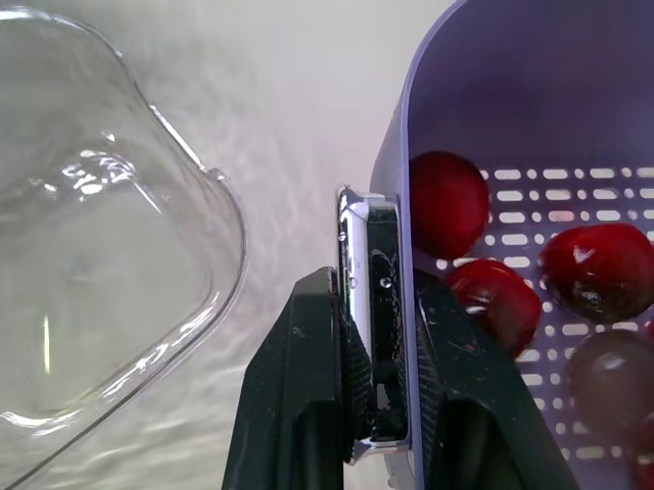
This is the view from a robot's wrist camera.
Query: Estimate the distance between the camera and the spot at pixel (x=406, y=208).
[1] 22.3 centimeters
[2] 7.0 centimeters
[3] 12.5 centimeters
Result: 2
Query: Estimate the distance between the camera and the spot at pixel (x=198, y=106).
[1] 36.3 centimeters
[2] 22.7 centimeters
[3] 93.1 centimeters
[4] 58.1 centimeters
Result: 2
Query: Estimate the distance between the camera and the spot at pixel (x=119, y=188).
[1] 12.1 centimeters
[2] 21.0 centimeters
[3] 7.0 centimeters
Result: 2
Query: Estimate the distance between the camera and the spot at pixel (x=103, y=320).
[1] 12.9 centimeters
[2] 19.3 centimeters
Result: 2
